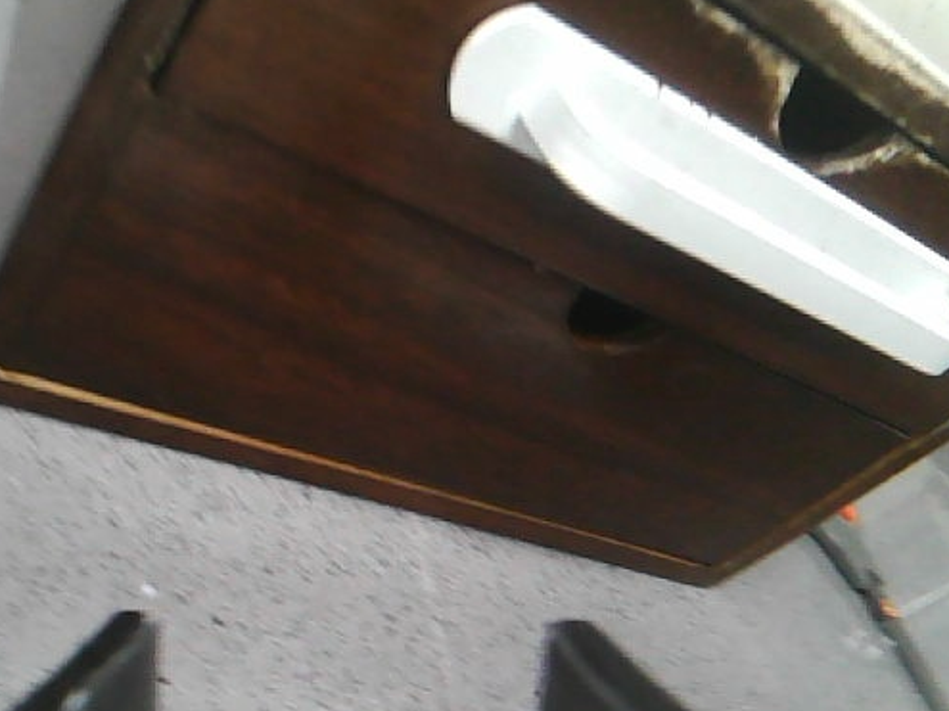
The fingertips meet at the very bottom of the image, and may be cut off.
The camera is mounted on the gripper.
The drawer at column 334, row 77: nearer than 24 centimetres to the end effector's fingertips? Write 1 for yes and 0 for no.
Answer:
1
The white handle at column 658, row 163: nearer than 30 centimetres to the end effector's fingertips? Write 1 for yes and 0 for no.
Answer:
1
